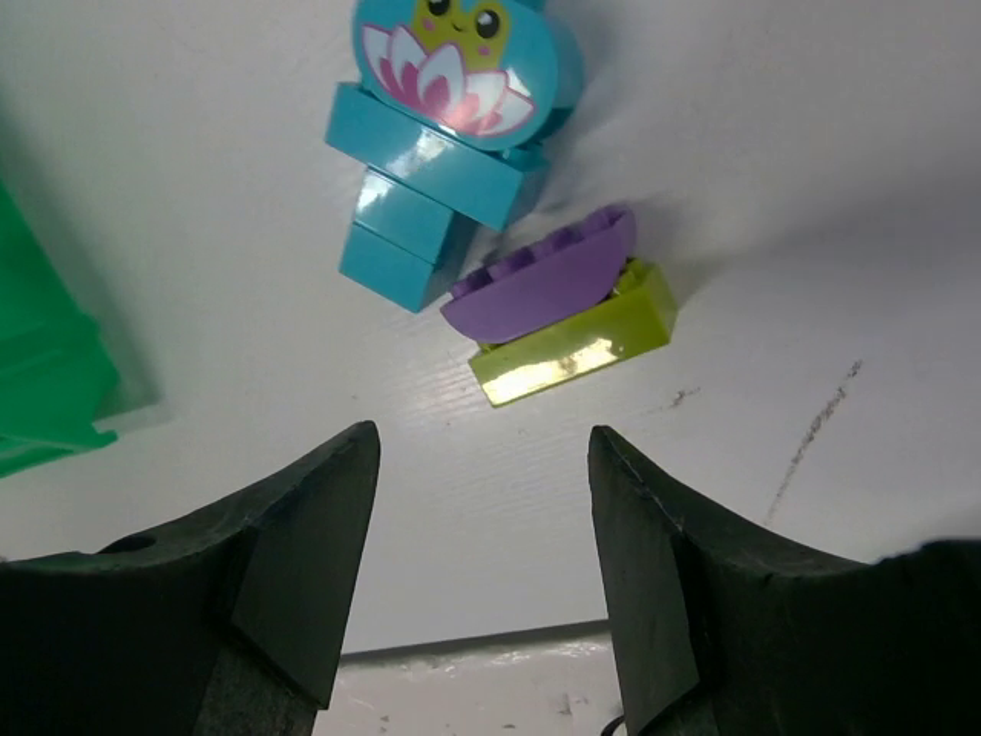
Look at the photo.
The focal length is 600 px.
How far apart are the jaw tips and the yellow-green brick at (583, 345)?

5.3 cm.

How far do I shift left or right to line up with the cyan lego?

1.2 cm to the left, more or less.

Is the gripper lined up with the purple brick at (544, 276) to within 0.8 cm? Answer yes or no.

No.

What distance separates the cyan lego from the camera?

It's about 17.1 cm away.

